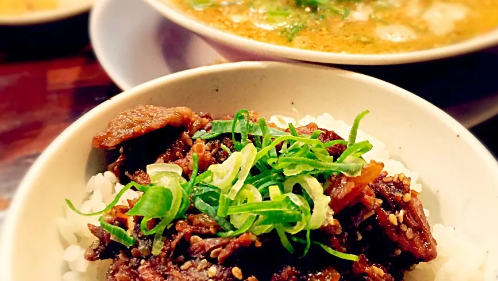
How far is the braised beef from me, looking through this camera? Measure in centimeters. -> 18.7
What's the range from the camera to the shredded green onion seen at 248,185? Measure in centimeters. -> 18.9
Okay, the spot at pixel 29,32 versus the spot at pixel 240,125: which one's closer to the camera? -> spot at pixel 240,125
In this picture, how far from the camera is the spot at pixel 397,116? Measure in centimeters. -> 21.8
